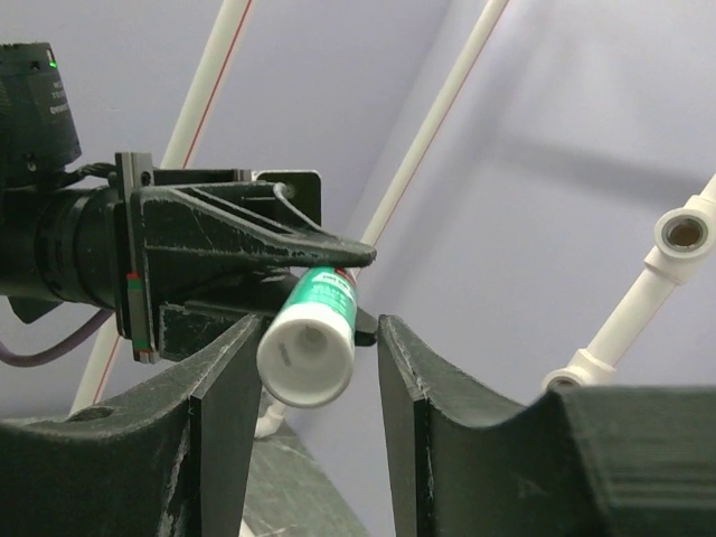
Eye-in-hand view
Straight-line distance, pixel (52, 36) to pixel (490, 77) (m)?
0.596 metres
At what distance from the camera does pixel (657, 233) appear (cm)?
37.1 centimetres
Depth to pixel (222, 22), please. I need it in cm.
40.2 centimetres
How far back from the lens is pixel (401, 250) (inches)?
33.0 inches
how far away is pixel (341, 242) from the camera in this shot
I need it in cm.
15.8 centimetres
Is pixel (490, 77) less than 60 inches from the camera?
Yep
